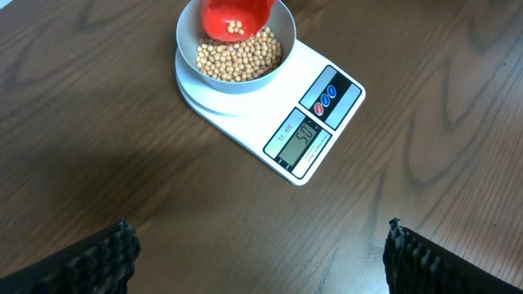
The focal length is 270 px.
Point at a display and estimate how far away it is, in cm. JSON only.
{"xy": [300, 141], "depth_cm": 30.6}
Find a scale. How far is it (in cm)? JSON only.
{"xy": [286, 119], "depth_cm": 30.9}
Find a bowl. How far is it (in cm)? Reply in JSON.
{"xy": [189, 28], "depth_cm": 28.2}
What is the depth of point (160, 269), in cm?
27.7
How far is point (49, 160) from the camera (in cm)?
30.4
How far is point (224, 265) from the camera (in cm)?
28.1
